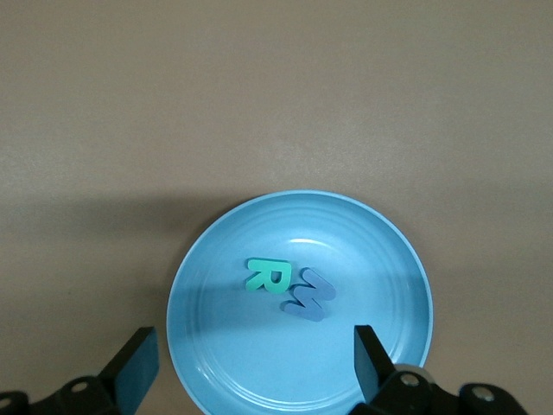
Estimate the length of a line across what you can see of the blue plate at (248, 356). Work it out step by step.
Physical size ≈ 19.4 cm
Opposite edges: (168, 302), (431, 302)
Apparent size = 431 − 168 = 263 px
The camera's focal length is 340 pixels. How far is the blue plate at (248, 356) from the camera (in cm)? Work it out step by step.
Distance = focal length × physical size ÷ apparent size = 340 × 19.4 ÷ 263 = 25.1 cm
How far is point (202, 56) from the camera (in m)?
0.26
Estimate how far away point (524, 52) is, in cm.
26.8
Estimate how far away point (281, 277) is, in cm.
25.7
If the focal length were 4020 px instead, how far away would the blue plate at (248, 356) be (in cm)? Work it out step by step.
Distance = focal length × physical size ÷ apparent size = 4020 × 19.4 ÷ 263 = 296.5 cm
